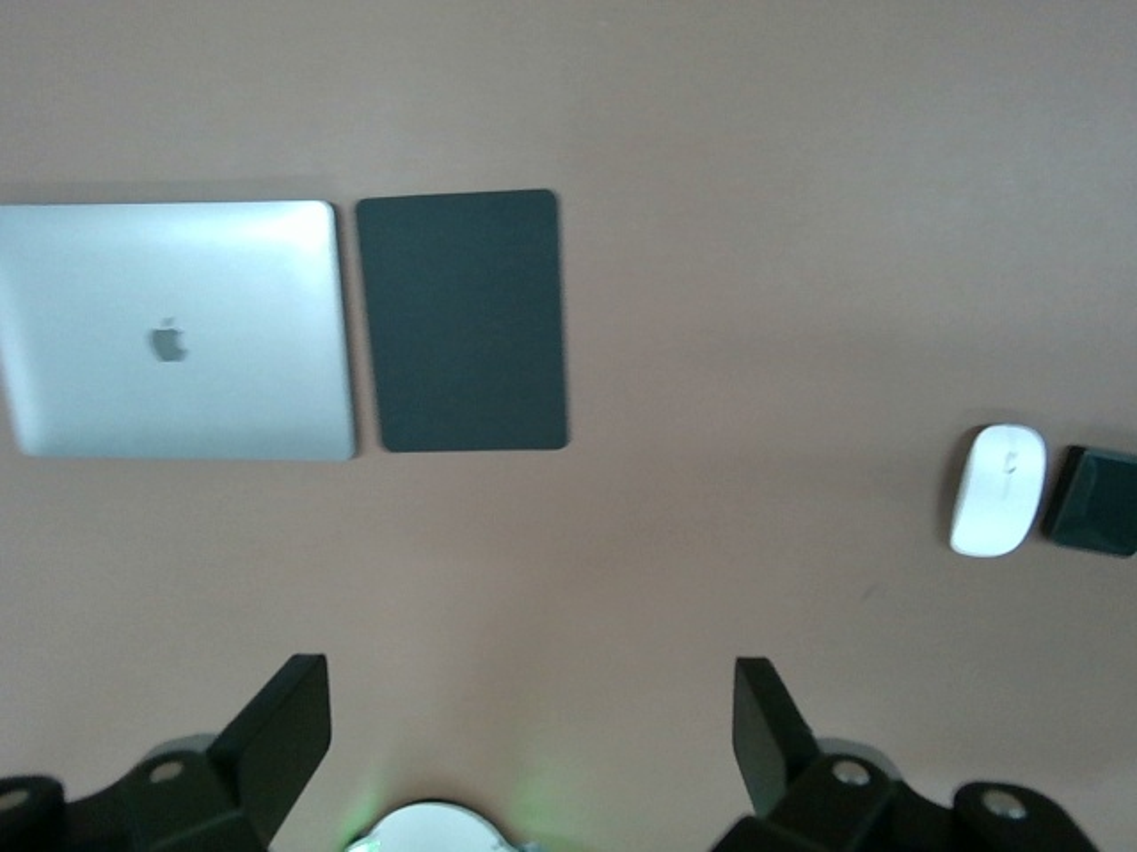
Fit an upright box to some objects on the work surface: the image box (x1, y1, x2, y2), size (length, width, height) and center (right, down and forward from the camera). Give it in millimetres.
- white computer mouse: [950, 424, 1046, 557], [110, 62, 25], [346, 54, 556] mm

